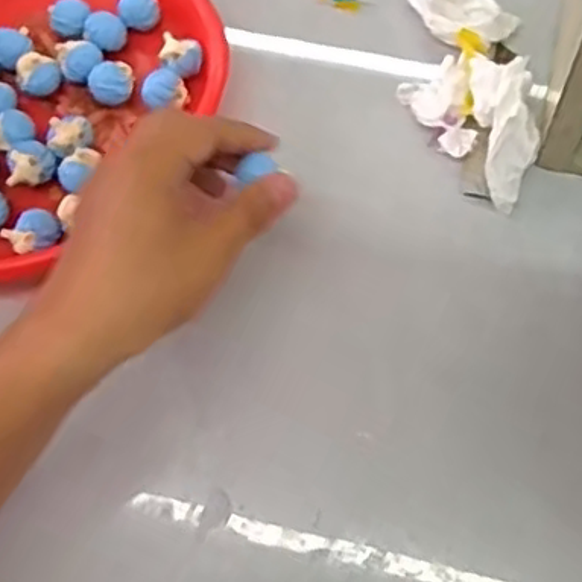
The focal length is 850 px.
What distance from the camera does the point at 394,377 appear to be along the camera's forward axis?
0.48 m

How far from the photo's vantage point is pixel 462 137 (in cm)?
51.8

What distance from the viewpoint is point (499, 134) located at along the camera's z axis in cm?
50.4

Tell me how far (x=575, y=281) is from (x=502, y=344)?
0.06 m

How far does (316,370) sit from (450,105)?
18.5cm

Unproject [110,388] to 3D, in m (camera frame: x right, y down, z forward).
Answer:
(-0.099, 0.052, 0.492)

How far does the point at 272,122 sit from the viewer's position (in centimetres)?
52.5

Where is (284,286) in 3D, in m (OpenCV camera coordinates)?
(-0.002, -0.004, 0.497)

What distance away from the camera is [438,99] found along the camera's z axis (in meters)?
0.52

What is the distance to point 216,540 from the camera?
1.522 feet

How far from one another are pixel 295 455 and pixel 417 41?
0.28m

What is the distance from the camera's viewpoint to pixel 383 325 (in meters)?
0.49

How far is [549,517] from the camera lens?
1.529 feet

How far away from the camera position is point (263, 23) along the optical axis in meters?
0.57

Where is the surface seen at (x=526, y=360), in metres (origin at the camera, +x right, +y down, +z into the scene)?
(0.137, 0.040, 0.493)
